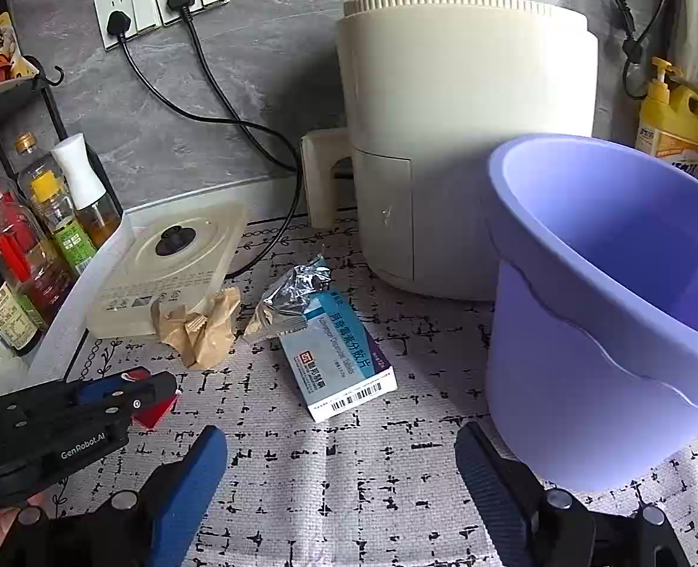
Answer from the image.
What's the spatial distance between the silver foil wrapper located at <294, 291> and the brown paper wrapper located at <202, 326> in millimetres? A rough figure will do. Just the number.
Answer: 84
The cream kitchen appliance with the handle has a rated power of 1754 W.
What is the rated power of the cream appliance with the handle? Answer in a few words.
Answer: 1754 W
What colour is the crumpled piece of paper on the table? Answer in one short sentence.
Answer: The crumpled paper is light brown.
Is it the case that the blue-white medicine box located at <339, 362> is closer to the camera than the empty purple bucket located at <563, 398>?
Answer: Nope.
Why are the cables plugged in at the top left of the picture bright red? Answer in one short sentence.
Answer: Those cables are black, not bright red.
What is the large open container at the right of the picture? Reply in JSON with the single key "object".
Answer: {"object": "bucket"}
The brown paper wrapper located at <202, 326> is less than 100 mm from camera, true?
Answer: Nope.
